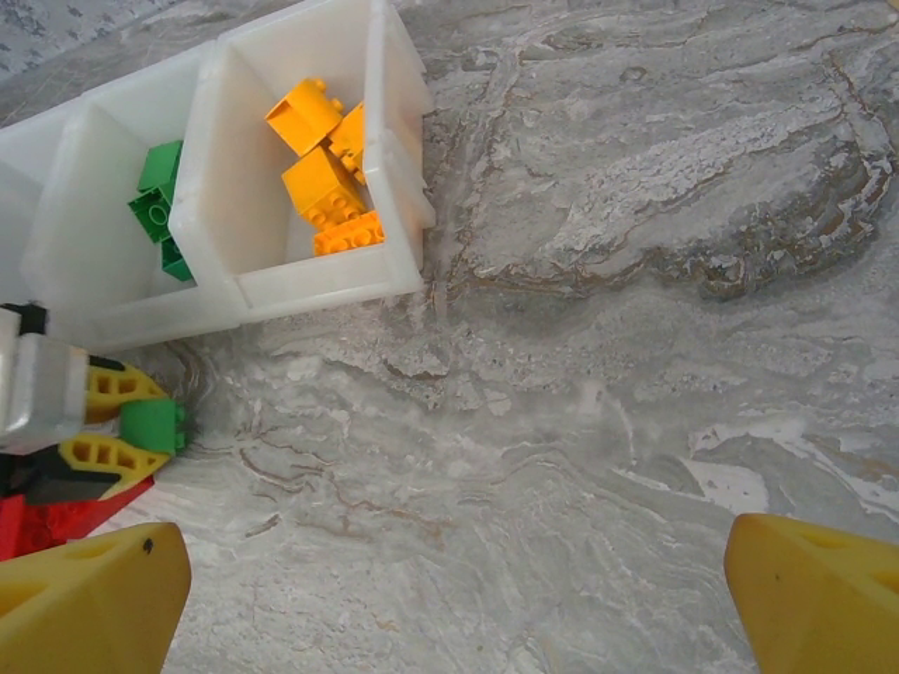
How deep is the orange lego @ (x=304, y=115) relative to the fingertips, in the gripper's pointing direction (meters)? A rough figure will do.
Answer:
Still 0.29 meters.
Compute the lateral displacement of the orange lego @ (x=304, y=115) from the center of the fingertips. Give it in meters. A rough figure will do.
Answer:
It comes to 0.09 meters to the left.
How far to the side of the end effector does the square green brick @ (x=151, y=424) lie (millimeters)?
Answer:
For the square green brick @ (x=151, y=424): 176 millimeters to the left.
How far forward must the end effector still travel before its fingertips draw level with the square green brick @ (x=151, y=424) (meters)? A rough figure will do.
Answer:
That'd be 0.20 meters.
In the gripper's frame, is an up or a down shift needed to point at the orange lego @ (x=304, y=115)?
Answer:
For pointing at the orange lego @ (x=304, y=115), the required vertical shift in the gripper frame is up.
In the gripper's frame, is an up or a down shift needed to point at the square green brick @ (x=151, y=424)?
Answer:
In the gripper's own frame, pointing straight at the square green brick @ (x=151, y=424) requires the gripper to move down.
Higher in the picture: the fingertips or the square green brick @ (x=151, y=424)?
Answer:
The square green brick @ (x=151, y=424) is higher in the picture.
